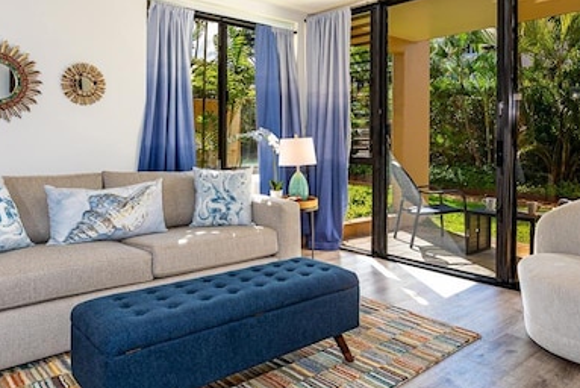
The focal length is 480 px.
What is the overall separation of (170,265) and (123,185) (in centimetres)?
82

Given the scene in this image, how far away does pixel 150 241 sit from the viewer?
310cm

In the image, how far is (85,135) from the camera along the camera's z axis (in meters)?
3.81

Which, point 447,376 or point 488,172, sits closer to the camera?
point 447,376

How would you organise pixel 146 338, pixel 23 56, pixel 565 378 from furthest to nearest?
1. pixel 23 56
2. pixel 565 378
3. pixel 146 338

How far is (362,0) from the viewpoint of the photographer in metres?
4.60

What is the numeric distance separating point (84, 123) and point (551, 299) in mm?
3410

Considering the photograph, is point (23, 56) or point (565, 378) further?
point (23, 56)

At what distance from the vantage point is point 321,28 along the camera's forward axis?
496cm

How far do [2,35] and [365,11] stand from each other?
10.2 feet

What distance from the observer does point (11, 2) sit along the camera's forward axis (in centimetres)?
337

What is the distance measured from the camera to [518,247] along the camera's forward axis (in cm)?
377

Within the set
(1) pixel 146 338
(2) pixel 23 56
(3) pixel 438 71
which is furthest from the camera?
(3) pixel 438 71

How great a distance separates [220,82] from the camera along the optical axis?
475cm

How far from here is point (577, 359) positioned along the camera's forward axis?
2.44 metres

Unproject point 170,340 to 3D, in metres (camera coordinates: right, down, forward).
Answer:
(-0.45, 0.54, 1.90)

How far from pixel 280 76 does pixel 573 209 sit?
3.05 m

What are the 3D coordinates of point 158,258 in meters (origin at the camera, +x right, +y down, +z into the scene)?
(-0.79, 0.38, 3.00)

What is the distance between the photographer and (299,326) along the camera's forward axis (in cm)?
228

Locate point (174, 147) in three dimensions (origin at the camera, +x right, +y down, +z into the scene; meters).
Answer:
(-0.99, -0.41, 4.21)

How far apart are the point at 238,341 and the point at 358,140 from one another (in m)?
3.16

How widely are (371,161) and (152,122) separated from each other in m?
2.09

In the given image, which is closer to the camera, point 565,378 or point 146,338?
point 146,338
